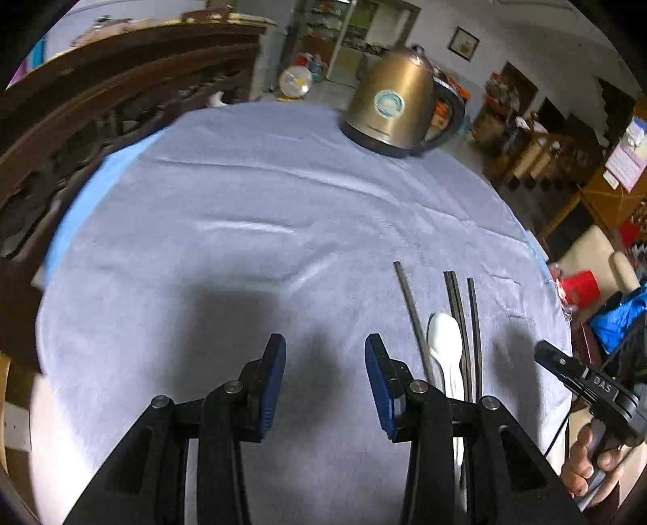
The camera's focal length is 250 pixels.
- Estimate the distance from the camera to the spot at (457, 355). Tell me briefly.
- Around 20.7 centimeters.
- Estimate the distance from the camera to the spot at (165, 220). Tell me briefly.
- Around 21.2 centimeters.
- Estimate the distance from the camera to the spot at (463, 195). Tell me briefly.
- Around 42.2 centimeters.
